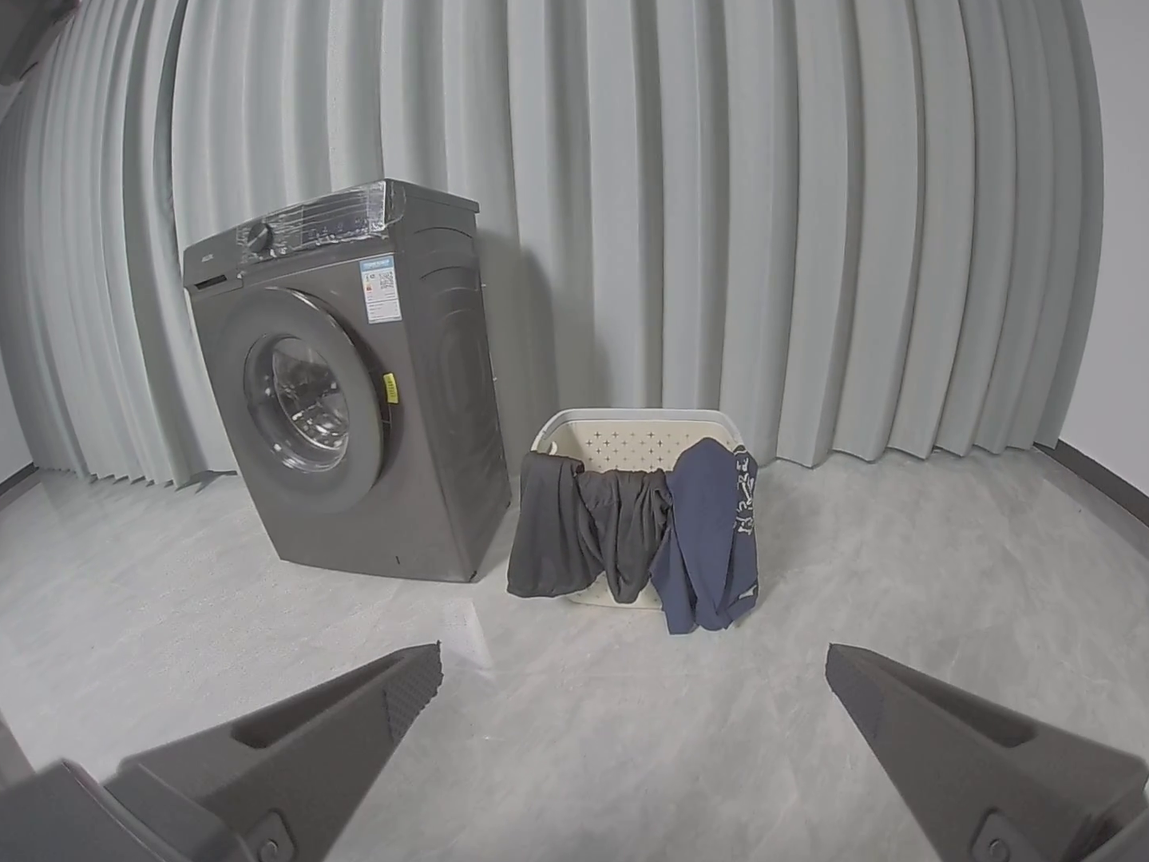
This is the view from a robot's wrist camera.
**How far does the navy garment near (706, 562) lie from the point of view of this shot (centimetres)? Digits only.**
68.2

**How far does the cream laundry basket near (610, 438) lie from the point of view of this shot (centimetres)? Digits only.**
93.2

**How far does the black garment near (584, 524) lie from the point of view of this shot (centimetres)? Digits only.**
69.1

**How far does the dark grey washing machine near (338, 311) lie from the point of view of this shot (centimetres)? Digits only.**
63.0

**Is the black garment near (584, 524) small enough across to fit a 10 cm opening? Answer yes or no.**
No

